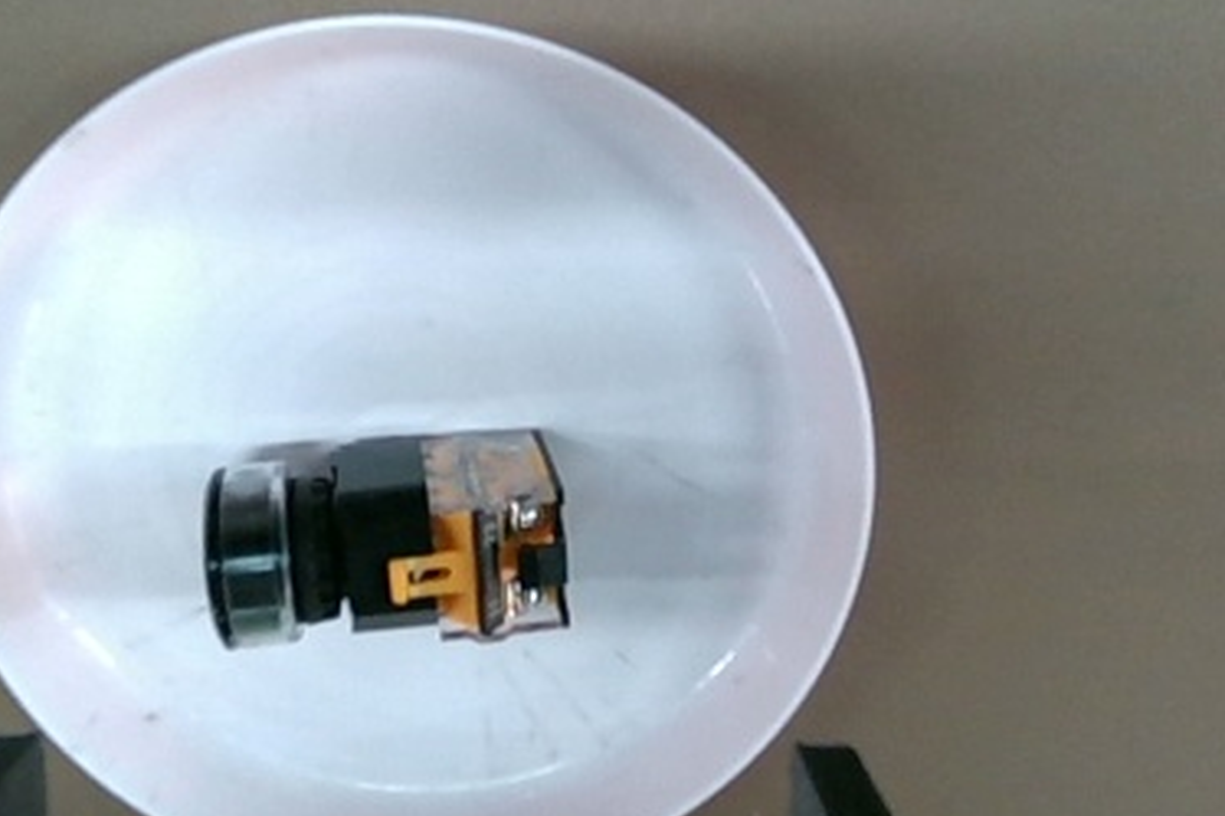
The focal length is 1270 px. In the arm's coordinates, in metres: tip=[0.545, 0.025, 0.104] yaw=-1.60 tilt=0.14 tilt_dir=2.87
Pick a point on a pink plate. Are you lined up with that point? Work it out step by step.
Pink plate: at (401, 293)
Spot straight below the gripper: (462, 541)
Error right in the image ≈ -0.014 m
Error up in the image ≈ 0.039 m
Image right, in the arm's axes = (cos(yaw), sin(yaw)) = (cos(-1.60), sin(-1.60)) = (-0.029, -1.000)
Image up, in the arm's axes = (-sin(yaw), cos(yaw)) = (1.000, -0.029)
Move = error right · image right + error up · image up = -0.014 · (-0.029, -1.000) + 0.039 · (1.000, -0.029) = (0.039, 0.013) m
New position = tip + move = (0.545, 0.025) + (0.039, 0.013) = (0.584, 0.038) m
Length of the move = √(0.039² + 0.013²) = 0.041 m
Lined up (within 0.02 m)? 0.041 ≥ 0.02, so no
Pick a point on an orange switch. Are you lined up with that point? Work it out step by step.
Orange switch: at (391, 542)
Spot straight below the gripper: (462, 541)
Error right in the image ≈ -0.014 m
Error up in the image ≈ 0.000 m
Image right, in the arm's axes = (cos(yaw), sin(yaw)) = (cos(-1.60), sin(-1.60)) = (-0.029, -1.000)
Image up, in the arm's axes = (-sin(yaw), cos(yaw)) = (1.000, -0.029)
Move = error right · image right + error up · image up = -0.014 · (-0.029, -1.000) + 0.000 · (1.000, -0.029) = (0.000, 0.014) m
New position = tip + move = (0.545, 0.025) + (0.000, 0.014) = (0.545, 0.039) m
Length of the move = √(0.000² + 0.014²) = 0.014 m
Lined up (within 0.02 m)? 0.014 < 0.02, so yes
